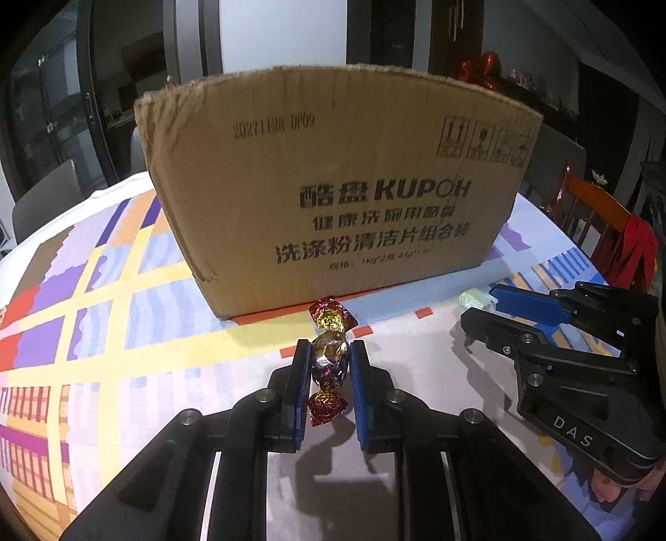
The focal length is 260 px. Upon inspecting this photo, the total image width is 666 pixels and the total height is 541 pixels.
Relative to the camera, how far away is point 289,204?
11.5 centimetres

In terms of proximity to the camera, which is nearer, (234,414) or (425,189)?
(234,414)

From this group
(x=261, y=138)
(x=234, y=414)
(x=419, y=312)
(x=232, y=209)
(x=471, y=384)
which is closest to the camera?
(x=234, y=414)

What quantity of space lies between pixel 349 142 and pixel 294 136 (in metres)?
0.024

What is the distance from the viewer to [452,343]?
161 mm

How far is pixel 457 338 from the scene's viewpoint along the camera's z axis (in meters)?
0.163

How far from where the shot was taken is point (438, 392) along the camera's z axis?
138 millimetres

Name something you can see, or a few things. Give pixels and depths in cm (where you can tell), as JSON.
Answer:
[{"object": "tablecloth", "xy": [83, 316]}, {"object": "tall cardboard box", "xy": [333, 200], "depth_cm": 11.9}, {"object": "orange wooden chair", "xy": [595, 208]}, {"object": "green candy", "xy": [473, 299], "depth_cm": 15.2}]

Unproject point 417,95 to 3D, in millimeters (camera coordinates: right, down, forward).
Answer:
(38, -81, 84)

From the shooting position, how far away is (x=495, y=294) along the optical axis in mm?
146

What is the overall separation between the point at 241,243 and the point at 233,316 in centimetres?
7.1

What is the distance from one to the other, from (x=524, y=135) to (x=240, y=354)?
0.767 feet

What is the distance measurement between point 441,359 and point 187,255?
0.546 ft

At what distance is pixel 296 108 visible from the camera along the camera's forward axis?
0.081 meters

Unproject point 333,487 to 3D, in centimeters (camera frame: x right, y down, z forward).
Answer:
(0.2, 10.8, 10.3)

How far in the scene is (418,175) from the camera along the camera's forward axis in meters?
0.119

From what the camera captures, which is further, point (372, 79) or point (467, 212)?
point (467, 212)

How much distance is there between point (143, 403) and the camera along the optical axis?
125mm
